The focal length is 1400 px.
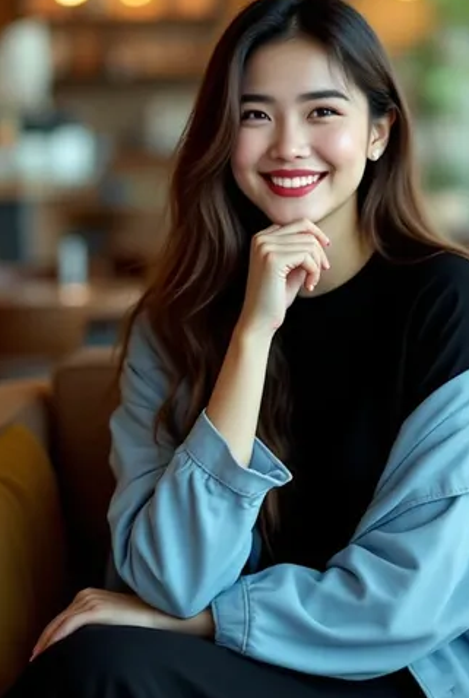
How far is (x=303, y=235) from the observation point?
5.69ft

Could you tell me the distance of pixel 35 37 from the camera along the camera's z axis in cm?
855

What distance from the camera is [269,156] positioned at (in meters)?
1.75

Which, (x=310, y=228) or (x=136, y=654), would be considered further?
(x=310, y=228)

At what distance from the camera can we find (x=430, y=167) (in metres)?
9.74

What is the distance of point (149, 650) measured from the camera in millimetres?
1486

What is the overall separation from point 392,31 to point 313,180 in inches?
342

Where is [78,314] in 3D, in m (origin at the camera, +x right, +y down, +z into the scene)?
(-0.40, -0.09, 3.57)

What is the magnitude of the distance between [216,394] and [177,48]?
8869 millimetres

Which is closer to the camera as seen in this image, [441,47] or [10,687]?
[10,687]

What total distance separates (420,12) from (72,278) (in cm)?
608

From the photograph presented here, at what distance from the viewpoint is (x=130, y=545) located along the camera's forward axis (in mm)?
1644

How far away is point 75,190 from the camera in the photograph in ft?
24.0

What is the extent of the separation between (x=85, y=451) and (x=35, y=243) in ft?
17.7

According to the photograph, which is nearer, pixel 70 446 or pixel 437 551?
pixel 437 551

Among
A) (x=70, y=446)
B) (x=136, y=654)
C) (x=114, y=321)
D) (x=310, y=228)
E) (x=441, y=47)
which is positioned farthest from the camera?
(x=441, y=47)

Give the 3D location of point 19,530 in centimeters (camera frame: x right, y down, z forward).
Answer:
(-28, 24, 185)

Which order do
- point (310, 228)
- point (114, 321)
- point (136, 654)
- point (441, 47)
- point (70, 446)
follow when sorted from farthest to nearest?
point (441, 47), point (114, 321), point (70, 446), point (310, 228), point (136, 654)

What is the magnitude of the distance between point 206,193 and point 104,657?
661 mm

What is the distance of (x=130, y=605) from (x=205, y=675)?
6.0 inches

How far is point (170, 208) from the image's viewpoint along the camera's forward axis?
1.97m

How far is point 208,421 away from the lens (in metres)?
1.64

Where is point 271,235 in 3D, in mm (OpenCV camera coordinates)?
(45, -141, 1731)
